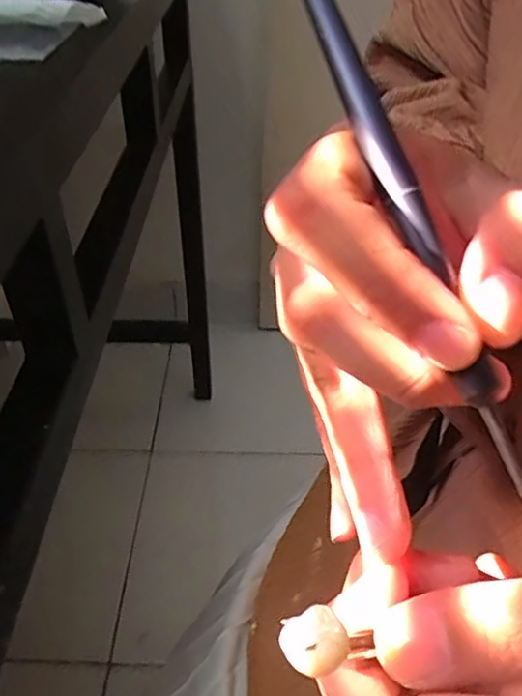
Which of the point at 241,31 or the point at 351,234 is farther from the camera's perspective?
the point at 241,31

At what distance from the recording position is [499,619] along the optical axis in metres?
0.107

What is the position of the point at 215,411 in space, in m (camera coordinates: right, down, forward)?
(-0.101, 0.141, 1.230)

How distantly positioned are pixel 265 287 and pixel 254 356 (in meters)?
0.154

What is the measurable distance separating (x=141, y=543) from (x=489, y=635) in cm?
90.8

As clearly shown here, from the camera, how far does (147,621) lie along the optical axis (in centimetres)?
82.8

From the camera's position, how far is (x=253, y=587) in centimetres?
28.6

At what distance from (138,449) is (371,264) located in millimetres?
1078

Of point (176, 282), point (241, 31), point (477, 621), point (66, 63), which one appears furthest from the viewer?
point (176, 282)

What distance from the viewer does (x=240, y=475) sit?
41.81 inches

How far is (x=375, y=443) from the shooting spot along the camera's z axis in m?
0.132

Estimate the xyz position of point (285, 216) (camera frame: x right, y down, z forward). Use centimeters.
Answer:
(0.5, -2.5, 11.4)

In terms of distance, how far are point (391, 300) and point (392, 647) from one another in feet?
0.222

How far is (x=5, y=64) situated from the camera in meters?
0.353

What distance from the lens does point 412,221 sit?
4.94 inches

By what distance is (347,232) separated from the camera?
11.2 centimetres

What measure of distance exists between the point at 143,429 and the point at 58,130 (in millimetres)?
906

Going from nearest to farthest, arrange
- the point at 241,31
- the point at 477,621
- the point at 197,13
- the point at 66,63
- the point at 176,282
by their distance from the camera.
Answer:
1. the point at 477,621
2. the point at 66,63
3. the point at 197,13
4. the point at 241,31
5. the point at 176,282

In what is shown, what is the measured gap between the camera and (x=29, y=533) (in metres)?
0.229

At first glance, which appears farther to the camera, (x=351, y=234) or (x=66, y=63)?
(x=66, y=63)

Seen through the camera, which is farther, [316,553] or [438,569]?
[316,553]

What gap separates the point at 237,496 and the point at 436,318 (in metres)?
0.965

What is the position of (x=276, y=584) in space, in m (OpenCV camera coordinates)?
(0.009, 0.126, 0.289)
